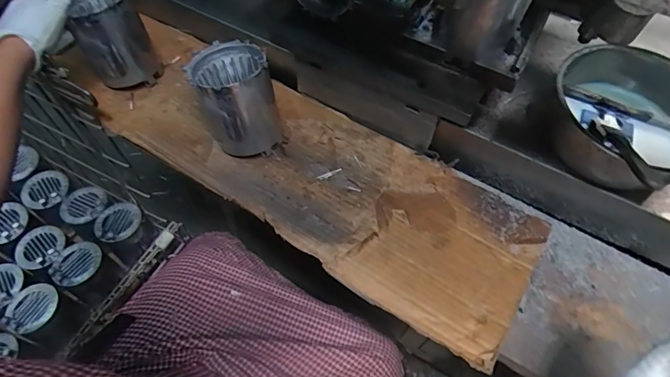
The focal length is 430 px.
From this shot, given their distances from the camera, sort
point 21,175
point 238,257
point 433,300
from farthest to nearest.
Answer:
point 21,175, point 238,257, point 433,300

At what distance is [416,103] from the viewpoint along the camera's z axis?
0.537m

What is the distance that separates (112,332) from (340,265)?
0.324m

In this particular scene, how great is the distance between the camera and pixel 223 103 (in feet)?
1.627

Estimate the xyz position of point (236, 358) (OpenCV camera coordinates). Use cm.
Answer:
(-13.2, 22.6, 57.7)

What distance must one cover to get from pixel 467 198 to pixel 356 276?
182 millimetres

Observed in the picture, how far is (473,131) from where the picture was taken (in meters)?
0.550

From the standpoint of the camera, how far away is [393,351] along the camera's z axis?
67.8cm

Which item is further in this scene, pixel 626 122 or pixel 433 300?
pixel 626 122

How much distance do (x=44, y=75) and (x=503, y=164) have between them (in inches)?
23.89

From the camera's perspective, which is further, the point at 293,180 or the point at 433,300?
the point at 293,180

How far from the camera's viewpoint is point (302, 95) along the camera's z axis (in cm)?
65.3

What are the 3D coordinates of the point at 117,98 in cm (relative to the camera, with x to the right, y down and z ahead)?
(-31.1, -12.8, 61.8)

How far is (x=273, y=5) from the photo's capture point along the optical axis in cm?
60.1

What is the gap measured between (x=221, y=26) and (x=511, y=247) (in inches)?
20.90

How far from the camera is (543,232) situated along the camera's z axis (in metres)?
0.540

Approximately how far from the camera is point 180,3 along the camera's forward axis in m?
0.675

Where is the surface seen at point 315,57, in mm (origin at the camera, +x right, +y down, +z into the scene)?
(-27, -183, 604)

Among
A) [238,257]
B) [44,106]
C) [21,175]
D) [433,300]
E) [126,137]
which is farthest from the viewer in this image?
[21,175]

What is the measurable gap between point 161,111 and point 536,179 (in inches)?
20.50

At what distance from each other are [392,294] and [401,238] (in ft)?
0.227

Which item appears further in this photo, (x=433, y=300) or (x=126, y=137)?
(x=126, y=137)

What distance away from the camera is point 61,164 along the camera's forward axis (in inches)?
34.89
